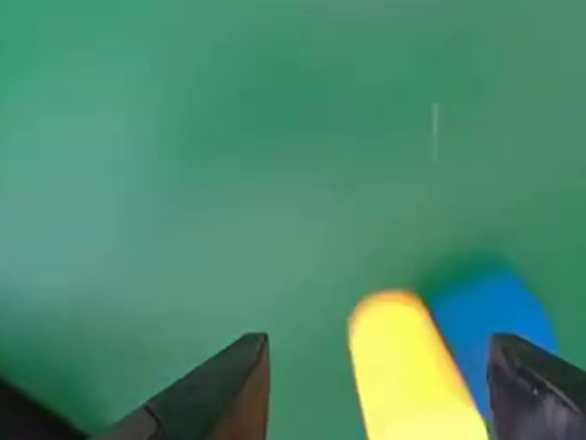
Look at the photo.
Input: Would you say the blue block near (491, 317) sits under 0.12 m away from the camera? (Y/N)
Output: N
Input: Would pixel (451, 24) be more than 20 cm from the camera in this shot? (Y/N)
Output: N
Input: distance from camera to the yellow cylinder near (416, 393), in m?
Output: 0.144
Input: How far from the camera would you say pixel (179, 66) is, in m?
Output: 0.173
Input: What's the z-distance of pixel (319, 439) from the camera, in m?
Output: 0.218
